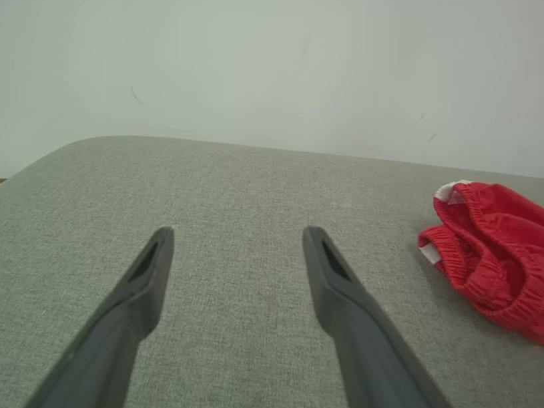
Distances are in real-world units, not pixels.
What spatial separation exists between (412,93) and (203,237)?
0.504 meters

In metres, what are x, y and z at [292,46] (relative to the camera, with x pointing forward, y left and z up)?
(0.569, -0.032, 0.266)

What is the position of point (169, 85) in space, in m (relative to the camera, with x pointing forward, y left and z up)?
(0.589, 0.188, 0.219)

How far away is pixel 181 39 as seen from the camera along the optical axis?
560mm

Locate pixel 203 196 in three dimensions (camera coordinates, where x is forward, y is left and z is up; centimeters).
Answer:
(30.8, 6.7, 0.8)

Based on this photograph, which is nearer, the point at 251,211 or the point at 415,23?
the point at 251,211

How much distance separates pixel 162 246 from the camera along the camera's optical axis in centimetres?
9.3

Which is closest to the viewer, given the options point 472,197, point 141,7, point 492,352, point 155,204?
point 492,352

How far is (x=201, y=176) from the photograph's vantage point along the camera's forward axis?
347 millimetres

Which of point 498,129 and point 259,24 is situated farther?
point 498,129

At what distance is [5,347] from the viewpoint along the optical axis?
16.0 cm

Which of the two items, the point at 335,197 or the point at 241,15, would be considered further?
the point at 241,15

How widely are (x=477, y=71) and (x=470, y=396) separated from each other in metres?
0.572

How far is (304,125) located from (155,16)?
32.0 centimetres

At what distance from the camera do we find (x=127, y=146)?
42.2 centimetres

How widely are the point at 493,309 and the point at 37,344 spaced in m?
0.275

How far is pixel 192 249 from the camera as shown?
0.244 meters

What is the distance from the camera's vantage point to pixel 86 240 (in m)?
0.241

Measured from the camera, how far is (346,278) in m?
0.088

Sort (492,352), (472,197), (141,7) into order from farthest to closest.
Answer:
(141,7)
(472,197)
(492,352)

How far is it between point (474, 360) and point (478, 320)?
32 mm

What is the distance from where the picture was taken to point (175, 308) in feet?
0.652

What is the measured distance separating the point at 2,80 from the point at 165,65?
1.090ft
